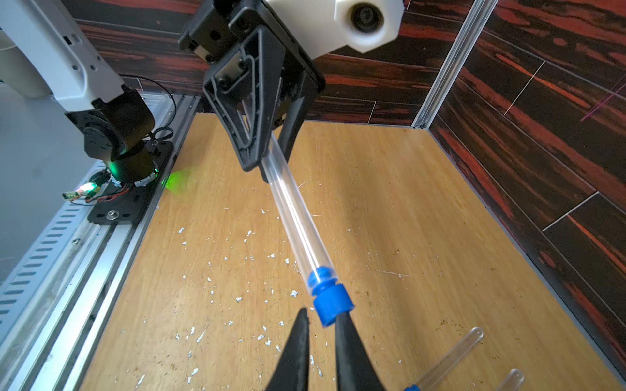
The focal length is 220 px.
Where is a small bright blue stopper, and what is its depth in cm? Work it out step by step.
Position in the image: (329, 301)
Edge pixels: (313, 302), (344, 286)
Apparent size = sqrt((344 - 313)^2 + (302 - 286)^2) = 35 px
Physical size ≈ 1.7 cm
Depth = focal length * physical size / apparent size = 220 * 1.7 / 35 = 10.7 cm
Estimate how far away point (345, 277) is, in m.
0.362
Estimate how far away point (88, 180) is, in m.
0.406
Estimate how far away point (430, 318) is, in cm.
33.9
